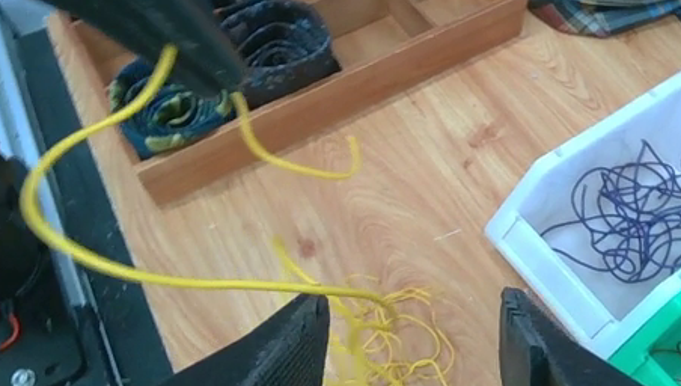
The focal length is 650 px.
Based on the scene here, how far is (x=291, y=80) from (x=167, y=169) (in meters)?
0.110

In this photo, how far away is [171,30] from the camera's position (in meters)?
0.155

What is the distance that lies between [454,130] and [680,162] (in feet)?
0.586

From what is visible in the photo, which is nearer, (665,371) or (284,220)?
(665,371)

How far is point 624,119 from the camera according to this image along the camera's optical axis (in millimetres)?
420

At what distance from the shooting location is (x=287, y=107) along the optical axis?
0.504 meters

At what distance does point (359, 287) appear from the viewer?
1.522 ft

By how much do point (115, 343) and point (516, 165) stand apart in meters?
0.325

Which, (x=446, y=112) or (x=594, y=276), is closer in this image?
(x=594, y=276)

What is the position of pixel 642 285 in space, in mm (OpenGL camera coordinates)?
(213, -65, -429)

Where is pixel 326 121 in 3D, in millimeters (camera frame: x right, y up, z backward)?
(-10, 58, -537)

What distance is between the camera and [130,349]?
18.81 inches

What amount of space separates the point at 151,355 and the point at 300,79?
0.224m

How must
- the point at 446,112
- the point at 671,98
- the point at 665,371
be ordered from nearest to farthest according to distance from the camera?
1. the point at 665,371
2. the point at 671,98
3. the point at 446,112

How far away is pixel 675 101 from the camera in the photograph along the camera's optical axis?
0.437 metres

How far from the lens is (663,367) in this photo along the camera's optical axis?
1.303 feet

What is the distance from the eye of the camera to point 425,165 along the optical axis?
514 mm

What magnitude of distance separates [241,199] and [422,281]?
0.511ft

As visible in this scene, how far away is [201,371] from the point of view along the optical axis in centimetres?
9.7

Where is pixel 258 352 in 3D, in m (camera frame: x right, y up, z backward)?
(-0.012, -0.025, -0.104)

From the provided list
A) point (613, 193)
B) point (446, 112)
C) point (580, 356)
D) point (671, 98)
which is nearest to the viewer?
point (580, 356)

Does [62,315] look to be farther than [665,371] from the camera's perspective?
Yes

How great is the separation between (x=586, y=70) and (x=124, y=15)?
1.585 feet
